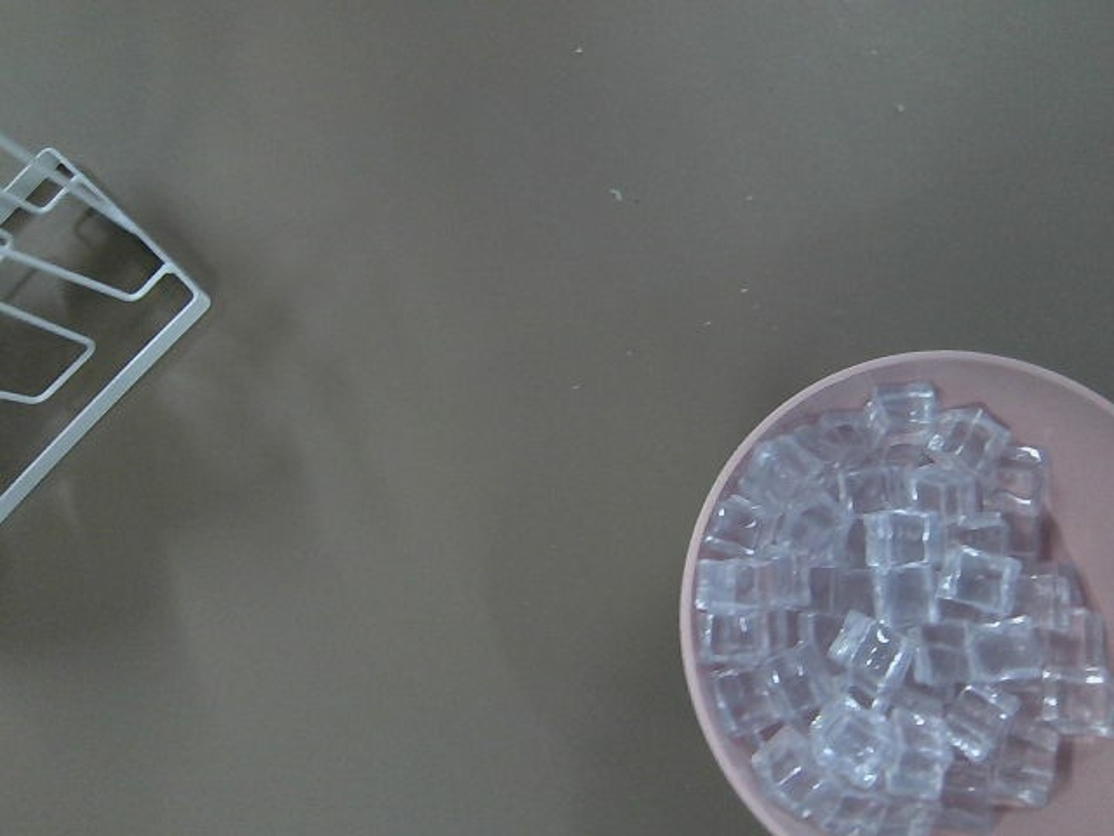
Let's figure out how wide the glassy ice cube at pixel x=977, y=579 is. I need it in inches. 1.1
depth from camera for the glassy ice cube at pixel x=977, y=579
I need it in inches. 12.8
